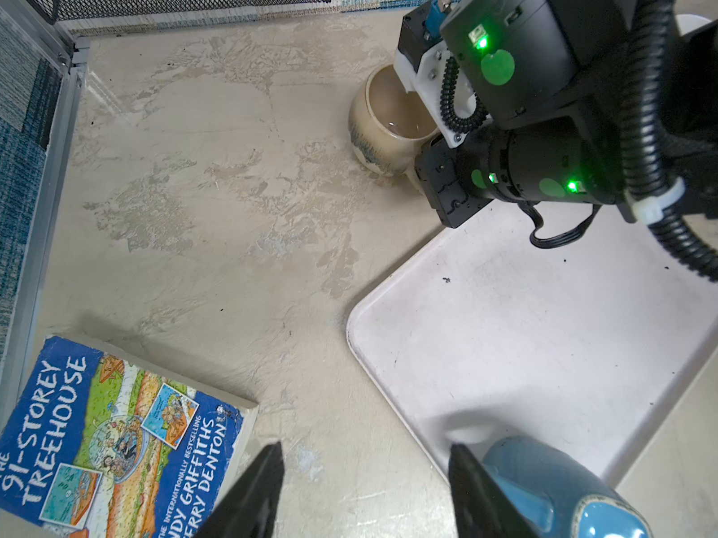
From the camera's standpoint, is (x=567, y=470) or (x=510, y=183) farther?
(x=567, y=470)

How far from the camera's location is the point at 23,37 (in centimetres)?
43.0

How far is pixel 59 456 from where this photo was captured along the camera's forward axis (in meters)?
0.266

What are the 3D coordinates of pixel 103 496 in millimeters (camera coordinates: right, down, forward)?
(-209, 175, 258)

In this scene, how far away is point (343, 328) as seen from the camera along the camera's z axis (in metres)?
0.322

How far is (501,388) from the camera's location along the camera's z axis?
11.89 inches

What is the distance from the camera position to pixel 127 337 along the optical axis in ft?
1.054

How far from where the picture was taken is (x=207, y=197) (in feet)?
1.211

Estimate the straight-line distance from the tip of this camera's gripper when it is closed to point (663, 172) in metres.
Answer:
0.142

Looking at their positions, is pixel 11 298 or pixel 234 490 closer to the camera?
pixel 234 490

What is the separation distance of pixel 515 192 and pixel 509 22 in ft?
0.326

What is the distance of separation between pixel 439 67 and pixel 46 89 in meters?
0.592

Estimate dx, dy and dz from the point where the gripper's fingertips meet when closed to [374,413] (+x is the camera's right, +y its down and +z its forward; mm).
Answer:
(14, 84, 203)

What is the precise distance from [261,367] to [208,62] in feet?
1.353

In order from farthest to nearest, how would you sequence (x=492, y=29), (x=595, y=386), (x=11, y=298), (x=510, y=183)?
1. (x=11, y=298)
2. (x=595, y=386)
3. (x=510, y=183)
4. (x=492, y=29)

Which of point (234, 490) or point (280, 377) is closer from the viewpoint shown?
point (234, 490)

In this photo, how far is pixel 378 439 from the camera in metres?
0.292

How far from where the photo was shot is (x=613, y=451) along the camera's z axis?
286 millimetres

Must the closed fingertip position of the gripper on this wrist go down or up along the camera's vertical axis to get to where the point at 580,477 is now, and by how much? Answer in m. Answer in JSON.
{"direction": "down", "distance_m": 0.085}

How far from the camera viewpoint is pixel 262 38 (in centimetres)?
44.9

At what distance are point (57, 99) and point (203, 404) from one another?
20.91 inches

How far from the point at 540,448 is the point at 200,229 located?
397 mm

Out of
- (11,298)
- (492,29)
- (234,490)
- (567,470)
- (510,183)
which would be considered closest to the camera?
(234,490)

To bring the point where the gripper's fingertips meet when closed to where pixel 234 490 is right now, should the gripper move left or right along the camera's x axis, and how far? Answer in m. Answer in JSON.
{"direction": "left", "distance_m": 0.031}

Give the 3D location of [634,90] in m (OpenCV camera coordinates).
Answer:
(0.102, -0.062, 0.107)

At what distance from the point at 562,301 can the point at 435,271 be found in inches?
5.61

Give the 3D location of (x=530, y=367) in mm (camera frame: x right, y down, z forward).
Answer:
(177, 94, 308)
